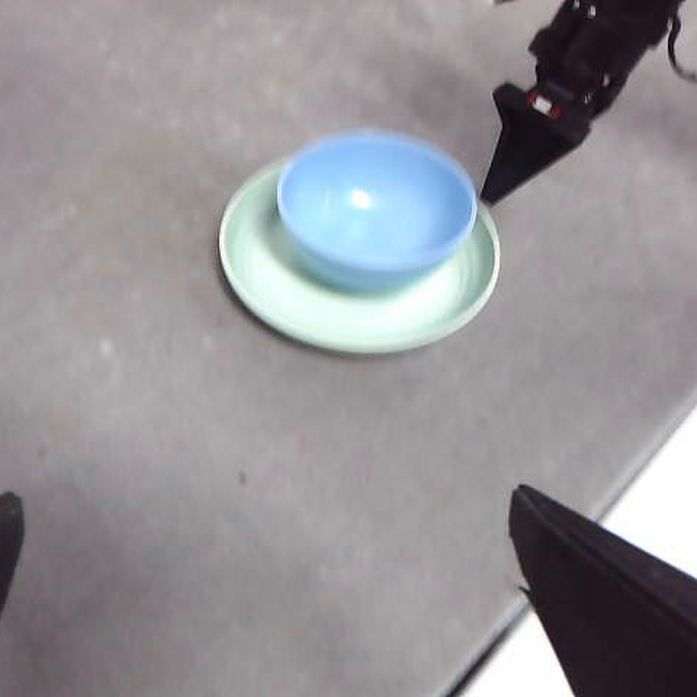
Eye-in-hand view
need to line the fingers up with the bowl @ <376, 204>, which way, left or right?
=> Right.
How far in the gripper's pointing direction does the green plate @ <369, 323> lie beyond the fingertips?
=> 32.4 centimetres.
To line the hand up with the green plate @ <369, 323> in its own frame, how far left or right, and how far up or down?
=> Right 6.7 centimetres, then down 7.0 centimetres.
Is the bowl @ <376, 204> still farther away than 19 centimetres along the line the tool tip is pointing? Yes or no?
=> Yes.
